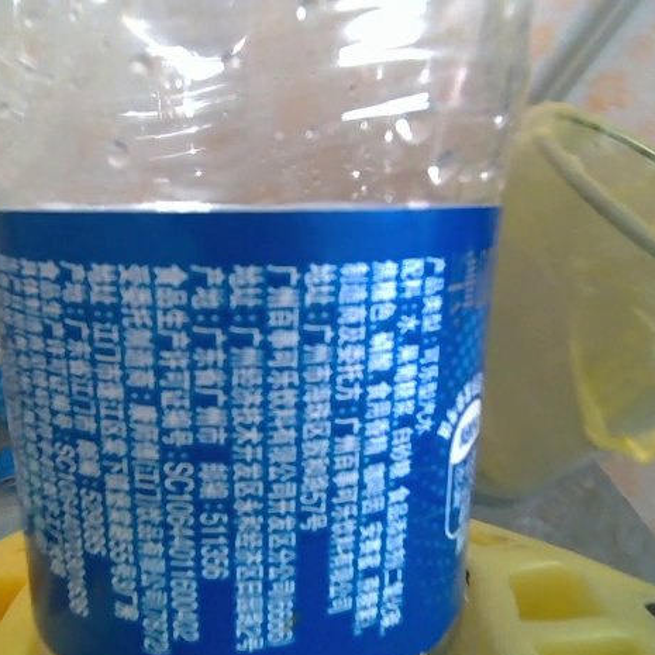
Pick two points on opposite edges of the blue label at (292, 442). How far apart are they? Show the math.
Actual size ≈ 4.8 cm
Endpoints: (14, 446), (475, 440)
Size in the image = √((475 - 14)² + (446 - 440)²) = 461 px
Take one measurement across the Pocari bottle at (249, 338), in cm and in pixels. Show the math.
Actual size ≈ 4.9 cm
Endpoints: (2, 338), (483, 338)
Size in the image = 483 - 2 = 481 px
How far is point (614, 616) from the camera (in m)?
0.06
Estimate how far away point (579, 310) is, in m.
0.36
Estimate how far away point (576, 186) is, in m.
0.35
